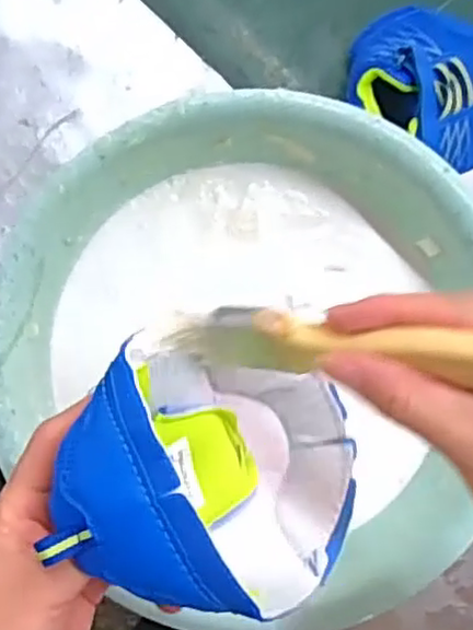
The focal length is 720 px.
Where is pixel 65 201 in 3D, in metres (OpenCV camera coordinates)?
(-0.103, -0.067, 0.420)

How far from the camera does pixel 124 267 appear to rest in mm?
478

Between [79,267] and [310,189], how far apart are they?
0.526 feet

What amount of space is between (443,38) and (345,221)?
0.16 m

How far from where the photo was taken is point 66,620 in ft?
0.97

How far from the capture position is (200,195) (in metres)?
0.49

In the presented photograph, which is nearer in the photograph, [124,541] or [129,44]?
[124,541]

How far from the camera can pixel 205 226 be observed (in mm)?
484

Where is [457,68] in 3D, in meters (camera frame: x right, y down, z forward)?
(0.149, -0.170, 0.529)

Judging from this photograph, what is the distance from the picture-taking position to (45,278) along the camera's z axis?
1.453ft

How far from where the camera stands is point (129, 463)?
0.886 ft

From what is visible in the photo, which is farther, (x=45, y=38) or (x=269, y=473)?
(x=45, y=38)

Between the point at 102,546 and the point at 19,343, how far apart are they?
0.19 m

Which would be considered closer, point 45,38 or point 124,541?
point 124,541

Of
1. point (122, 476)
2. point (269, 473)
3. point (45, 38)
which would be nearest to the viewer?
point (122, 476)

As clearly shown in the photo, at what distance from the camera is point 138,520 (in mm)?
269

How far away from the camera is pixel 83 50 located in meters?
0.54

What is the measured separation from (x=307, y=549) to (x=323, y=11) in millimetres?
412

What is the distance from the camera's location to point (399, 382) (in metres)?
0.25

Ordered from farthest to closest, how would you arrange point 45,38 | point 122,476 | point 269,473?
point 45,38
point 269,473
point 122,476

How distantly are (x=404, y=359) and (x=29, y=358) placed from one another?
0.27 metres

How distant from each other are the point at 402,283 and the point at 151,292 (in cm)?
16.4

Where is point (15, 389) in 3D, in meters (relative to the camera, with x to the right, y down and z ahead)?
(-0.134, 0.046, 0.422)
